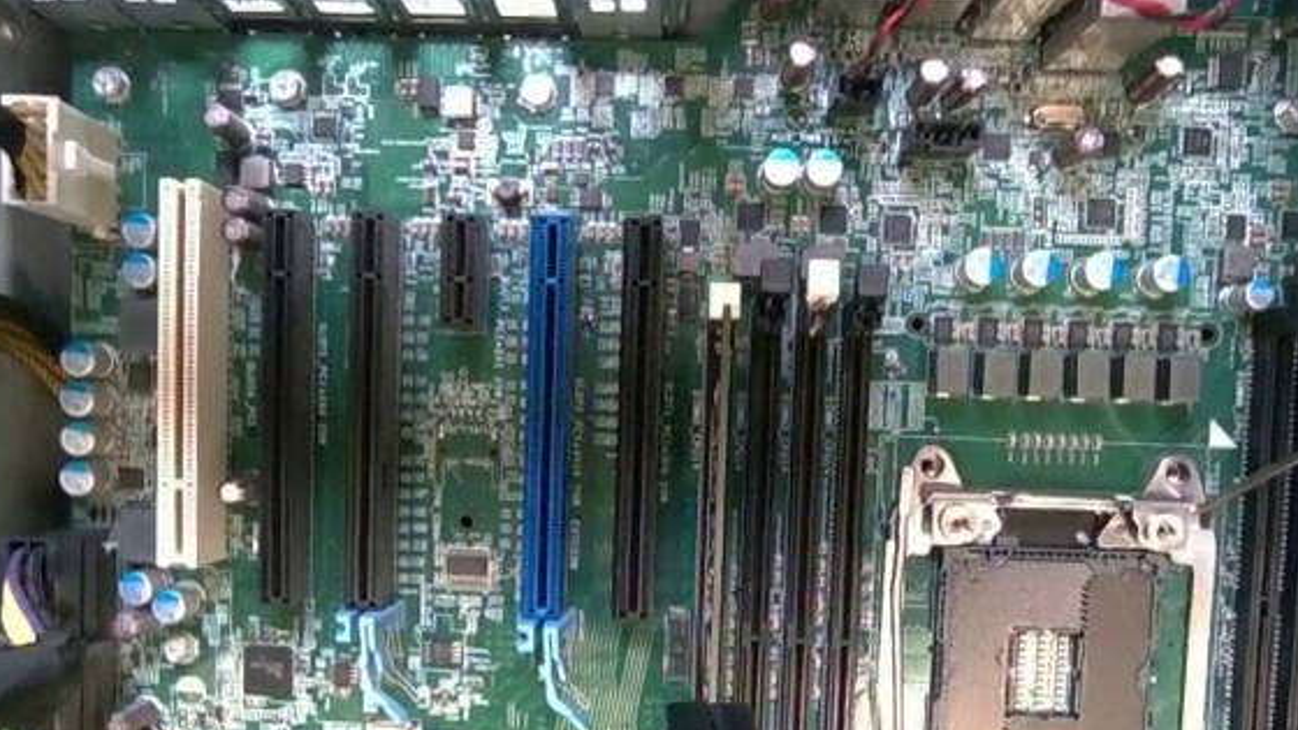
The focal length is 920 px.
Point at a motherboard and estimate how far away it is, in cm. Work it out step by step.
Pixel: (550, 390)
Opposite edges: (65, 466), (1245, 410)
Size in pixels = sqrt((1245 - 65)^2 + (466 - 410)^2) = 1181 px
Actual size: about 27.2 cm
Distance from the camera = focal length * actual size / size in pixels = 920 * 27.2 / 1181 = 21.2 cm
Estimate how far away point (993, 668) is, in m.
0.21
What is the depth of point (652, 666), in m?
0.21
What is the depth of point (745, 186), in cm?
20.8
